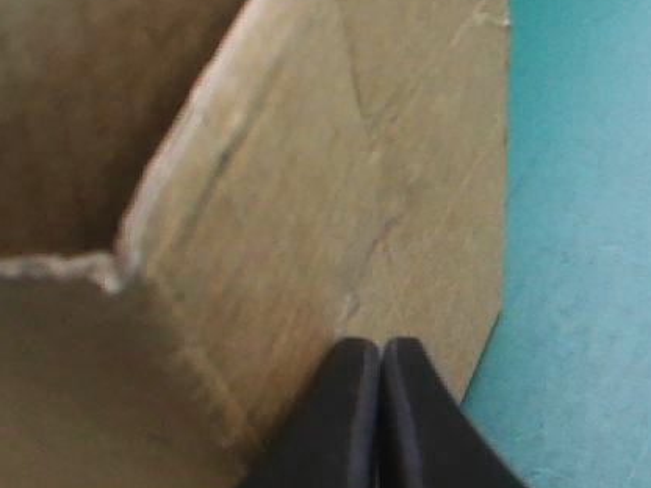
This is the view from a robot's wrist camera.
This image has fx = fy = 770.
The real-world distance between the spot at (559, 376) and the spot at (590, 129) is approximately 9.0 cm.
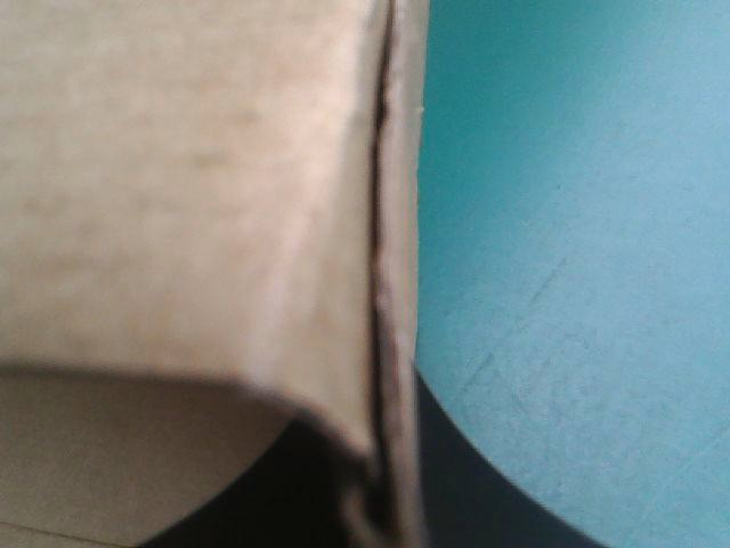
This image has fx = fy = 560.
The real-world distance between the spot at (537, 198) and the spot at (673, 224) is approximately 5.8 cm.
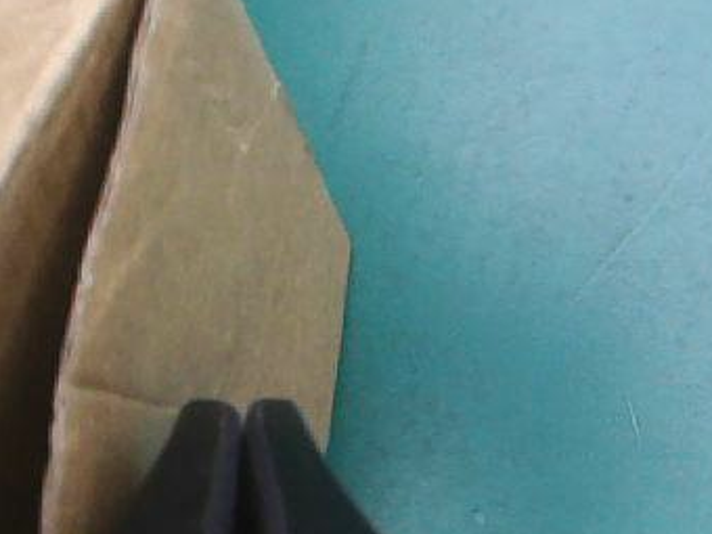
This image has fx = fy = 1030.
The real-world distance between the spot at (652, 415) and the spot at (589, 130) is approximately 7.3 cm.
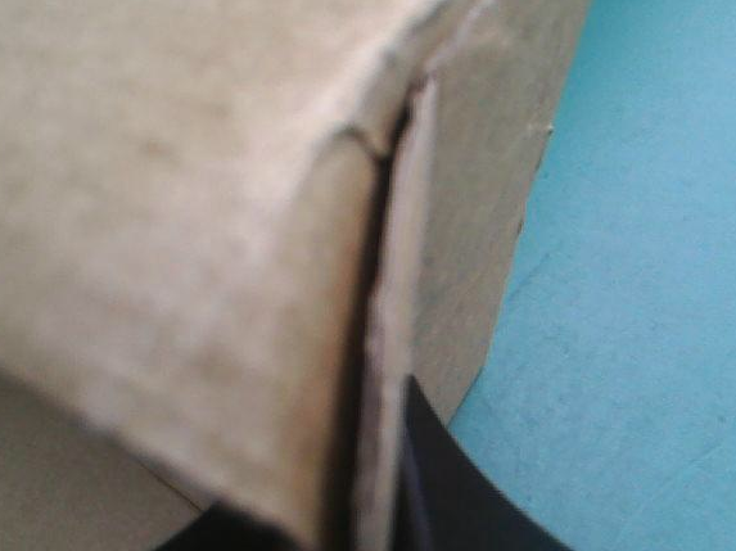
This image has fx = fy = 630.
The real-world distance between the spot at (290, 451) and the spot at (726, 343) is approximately 21.1 cm.
